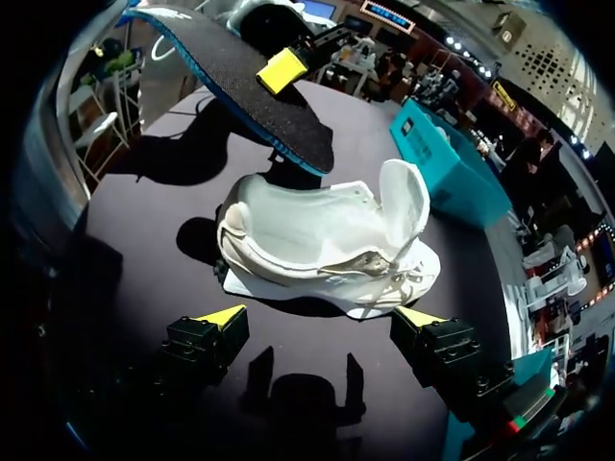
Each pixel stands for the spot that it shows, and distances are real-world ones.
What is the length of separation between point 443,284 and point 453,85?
4.836 meters

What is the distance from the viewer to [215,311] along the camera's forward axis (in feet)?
0.604

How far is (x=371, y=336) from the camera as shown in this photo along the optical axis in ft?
0.744

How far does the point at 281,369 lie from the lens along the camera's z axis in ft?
0.577

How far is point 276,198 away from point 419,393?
311mm

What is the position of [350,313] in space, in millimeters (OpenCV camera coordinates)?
(35, 92, 227)

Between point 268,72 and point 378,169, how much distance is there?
0.367 meters

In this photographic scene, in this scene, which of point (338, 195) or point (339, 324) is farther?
point (339, 324)

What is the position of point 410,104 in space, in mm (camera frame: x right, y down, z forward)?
(280, -413, 490)

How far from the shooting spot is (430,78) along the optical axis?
3.107 m

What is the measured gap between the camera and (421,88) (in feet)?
11.291

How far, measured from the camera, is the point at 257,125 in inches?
3.67

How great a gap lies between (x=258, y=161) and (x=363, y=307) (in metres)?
0.278

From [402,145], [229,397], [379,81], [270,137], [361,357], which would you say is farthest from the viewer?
[379,81]

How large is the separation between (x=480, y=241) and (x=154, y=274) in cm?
72.1

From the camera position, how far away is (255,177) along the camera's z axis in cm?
14.9

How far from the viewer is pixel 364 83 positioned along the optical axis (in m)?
2.051

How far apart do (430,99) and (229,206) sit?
4959mm

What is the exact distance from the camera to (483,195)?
1.210ft

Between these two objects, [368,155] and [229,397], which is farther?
[368,155]

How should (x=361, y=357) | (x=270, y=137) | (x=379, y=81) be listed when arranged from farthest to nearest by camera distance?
(x=379, y=81), (x=361, y=357), (x=270, y=137)

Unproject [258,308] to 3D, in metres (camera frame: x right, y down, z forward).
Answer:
(-0.069, 0.079, 0.203)

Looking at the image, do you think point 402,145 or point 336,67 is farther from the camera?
point 336,67
